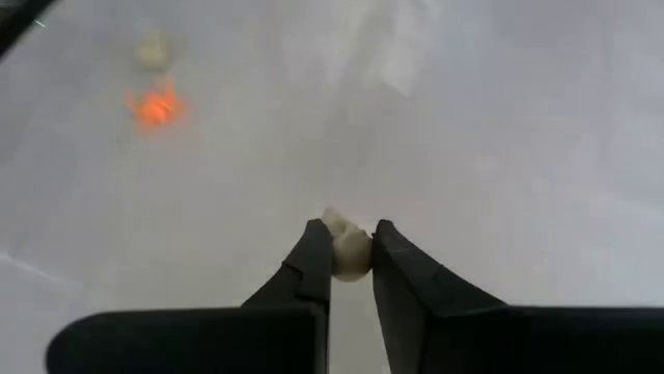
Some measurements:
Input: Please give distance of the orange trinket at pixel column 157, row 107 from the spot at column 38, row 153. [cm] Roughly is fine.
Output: The distance is about 6 cm.
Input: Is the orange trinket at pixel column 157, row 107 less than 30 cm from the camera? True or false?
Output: true
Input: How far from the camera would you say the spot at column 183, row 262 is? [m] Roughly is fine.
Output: 0.15 m from the camera.
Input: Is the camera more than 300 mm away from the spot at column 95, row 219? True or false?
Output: false
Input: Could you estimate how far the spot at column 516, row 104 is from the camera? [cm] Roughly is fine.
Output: I'd estimate 18 cm.
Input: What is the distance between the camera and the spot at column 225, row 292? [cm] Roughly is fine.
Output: I'd estimate 14 cm.
